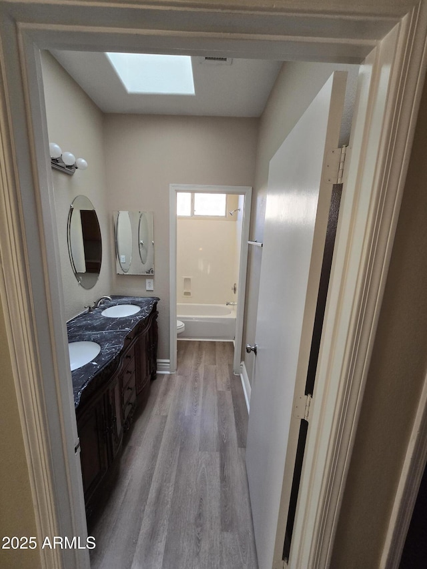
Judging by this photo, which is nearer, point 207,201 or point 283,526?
point 283,526

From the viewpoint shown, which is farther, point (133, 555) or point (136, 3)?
point (133, 555)

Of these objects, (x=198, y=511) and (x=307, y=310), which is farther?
(x=198, y=511)

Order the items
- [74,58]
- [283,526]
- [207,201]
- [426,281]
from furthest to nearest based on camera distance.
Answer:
[207,201] → [74,58] → [283,526] → [426,281]

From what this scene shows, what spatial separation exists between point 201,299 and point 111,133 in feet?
9.18

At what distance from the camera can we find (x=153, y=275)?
8.64 feet

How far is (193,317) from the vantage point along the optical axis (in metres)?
3.74

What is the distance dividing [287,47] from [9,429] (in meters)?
1.17

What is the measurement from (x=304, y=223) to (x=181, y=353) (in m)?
2.92

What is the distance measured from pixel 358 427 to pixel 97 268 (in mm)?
2338

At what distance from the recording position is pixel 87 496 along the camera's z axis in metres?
1.21

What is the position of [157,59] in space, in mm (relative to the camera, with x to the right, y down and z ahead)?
(-423, -1713, 1801)

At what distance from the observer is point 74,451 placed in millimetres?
789

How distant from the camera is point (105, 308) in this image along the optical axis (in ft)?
7.45

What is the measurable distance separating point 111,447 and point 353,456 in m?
1.38

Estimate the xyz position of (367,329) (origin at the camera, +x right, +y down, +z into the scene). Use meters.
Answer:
(0.36, 0.10, 0.55)

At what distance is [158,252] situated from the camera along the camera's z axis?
259 cm

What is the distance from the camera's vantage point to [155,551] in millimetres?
1233

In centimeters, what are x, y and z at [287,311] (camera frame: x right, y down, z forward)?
(28, 10, 90)

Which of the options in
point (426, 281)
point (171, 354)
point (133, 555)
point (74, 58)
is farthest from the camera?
point (171, 354)

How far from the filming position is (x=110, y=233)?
8.39ft

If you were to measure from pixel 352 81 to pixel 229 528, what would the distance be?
215 centimetres

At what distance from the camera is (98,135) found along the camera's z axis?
7.41 feet
